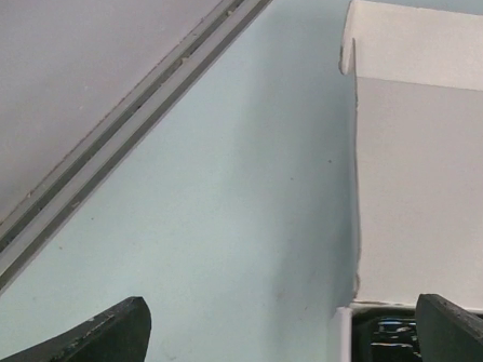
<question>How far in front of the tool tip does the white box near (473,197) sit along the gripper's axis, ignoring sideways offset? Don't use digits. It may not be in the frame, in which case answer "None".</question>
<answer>seven inches</answer>
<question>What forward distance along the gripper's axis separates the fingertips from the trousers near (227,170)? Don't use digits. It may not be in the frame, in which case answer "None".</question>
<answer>None</answer>
